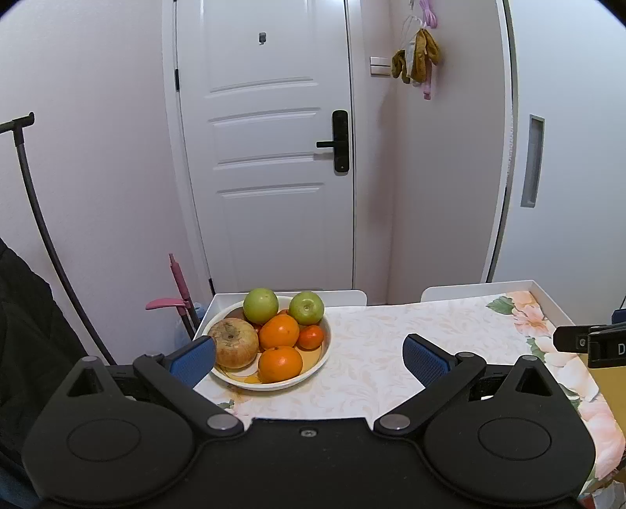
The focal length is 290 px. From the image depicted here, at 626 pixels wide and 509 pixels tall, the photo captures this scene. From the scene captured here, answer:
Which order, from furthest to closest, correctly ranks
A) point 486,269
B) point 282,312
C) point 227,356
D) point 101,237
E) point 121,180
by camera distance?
point 121,180 → point 101,237 → point 486,269 → point 282,312 → point 227,356

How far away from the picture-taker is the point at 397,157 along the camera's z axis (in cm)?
116.7

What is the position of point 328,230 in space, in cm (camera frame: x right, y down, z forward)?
(8.5, -19.1, 138.0)

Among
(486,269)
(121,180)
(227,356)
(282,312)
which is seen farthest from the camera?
(121,180)

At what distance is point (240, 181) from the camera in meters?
1.26

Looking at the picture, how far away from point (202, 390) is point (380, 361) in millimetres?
257

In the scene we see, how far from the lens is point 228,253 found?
4.738 feet

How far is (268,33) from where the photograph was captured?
0.93 m

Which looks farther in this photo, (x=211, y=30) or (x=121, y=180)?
(x=211, y=30)

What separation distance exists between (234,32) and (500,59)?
1.09 meters

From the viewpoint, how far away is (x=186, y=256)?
136.7 cm

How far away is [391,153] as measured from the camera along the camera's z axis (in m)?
1.19

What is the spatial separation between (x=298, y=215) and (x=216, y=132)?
547mm

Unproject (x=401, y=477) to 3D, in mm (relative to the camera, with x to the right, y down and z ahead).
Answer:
(17, 39, 43)

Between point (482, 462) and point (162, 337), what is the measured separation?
4.115 ft

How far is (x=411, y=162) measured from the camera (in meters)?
0.99

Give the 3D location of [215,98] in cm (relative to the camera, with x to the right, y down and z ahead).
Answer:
(-41.6, -75.7, 107.2)

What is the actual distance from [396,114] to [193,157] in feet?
3.04

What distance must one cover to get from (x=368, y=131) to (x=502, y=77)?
82.2 cm

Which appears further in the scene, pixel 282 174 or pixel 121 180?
pixel 282 174

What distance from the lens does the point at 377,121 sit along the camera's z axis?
3.670ft

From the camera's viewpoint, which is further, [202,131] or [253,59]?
[202,131]

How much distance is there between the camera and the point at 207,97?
1067 mm
